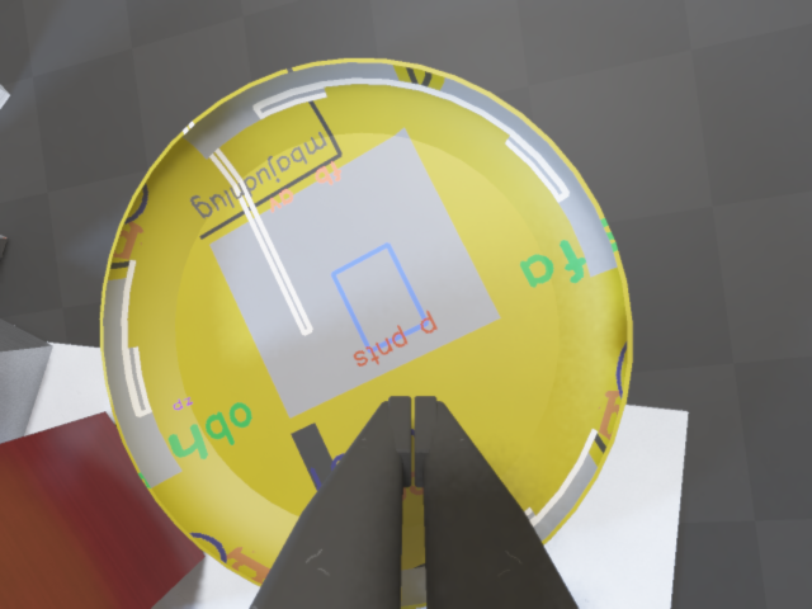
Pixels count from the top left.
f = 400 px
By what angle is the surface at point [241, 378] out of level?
0°
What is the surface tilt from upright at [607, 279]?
31°
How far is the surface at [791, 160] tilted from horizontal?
0°
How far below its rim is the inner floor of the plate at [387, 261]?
1.8 centimeters
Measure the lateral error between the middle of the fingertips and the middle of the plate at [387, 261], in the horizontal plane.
3.6 centimeters
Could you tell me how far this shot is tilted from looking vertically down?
10°
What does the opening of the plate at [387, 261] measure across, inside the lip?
18.6 centimeters
